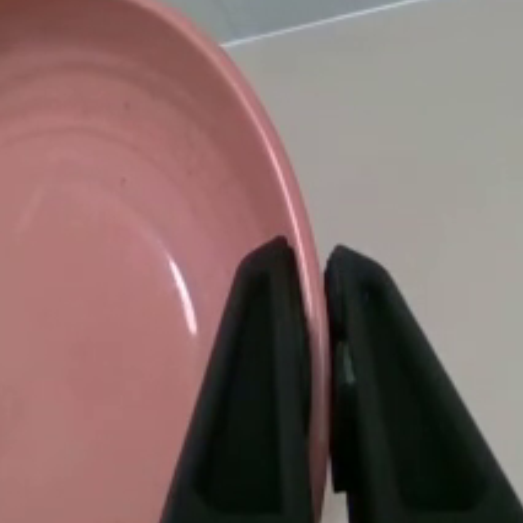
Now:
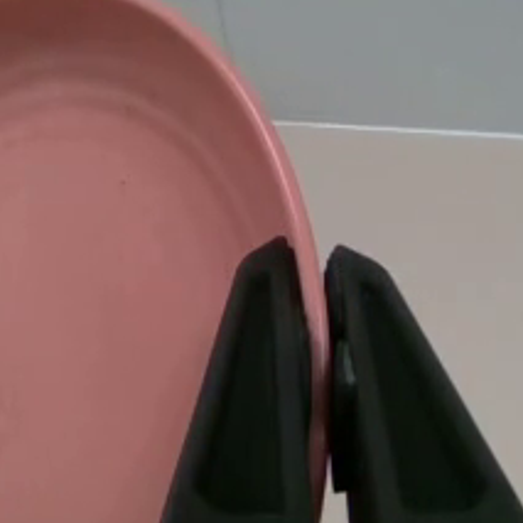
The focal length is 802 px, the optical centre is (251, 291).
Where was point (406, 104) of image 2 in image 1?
out of view
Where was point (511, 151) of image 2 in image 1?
[506, 5]
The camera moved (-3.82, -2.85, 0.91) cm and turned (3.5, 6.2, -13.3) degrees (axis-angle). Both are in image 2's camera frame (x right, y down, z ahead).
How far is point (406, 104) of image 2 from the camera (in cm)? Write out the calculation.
Same point in image 1: out of view, so can't triangulate
Depth by eye ~ 74.4 cm
